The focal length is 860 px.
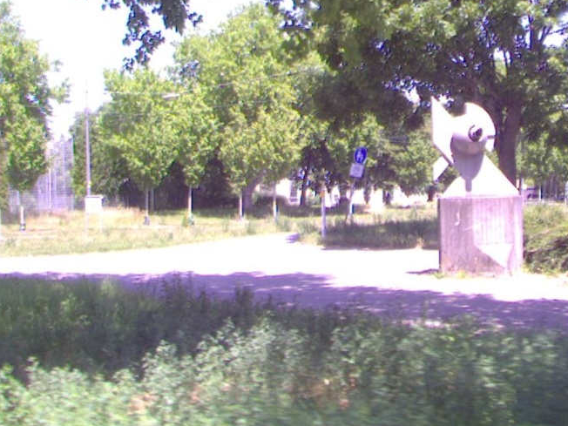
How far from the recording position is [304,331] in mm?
7792

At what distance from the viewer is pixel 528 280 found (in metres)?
14.5

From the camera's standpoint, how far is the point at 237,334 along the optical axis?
7.19 meters

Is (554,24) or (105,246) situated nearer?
(554,24)

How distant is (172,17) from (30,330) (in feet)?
19.0

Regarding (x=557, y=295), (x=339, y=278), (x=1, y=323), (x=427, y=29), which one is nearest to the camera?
(x=1, y=323)

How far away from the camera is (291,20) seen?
8.52 metres

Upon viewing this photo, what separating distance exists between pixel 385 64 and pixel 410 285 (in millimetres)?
9726

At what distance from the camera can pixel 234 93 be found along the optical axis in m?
63.6

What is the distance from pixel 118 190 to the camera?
2904 inches

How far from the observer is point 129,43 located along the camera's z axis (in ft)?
45.1

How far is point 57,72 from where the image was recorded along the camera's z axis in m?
60.1

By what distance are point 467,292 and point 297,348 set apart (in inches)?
294

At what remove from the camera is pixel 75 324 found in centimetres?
985

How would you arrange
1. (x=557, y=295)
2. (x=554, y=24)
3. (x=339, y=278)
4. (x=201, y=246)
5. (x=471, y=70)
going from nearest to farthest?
(x=557, y=295), (x=339, y=278), (x=554, y=24), (x=471, y=70), (x=201, y=246)

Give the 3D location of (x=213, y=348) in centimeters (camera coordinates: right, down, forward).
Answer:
(-52, 101, 669)

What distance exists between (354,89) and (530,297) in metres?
11.9

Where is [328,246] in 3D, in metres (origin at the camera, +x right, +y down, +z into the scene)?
(1.36, 0.96, 25.06)

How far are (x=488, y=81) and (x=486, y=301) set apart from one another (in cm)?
1620

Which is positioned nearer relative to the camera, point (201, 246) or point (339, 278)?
point (339, 278)

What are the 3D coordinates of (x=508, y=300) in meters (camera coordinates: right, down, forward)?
(3.29, 1.23, 12.21)

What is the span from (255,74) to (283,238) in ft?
109

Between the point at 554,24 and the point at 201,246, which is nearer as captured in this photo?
the point at 554,24
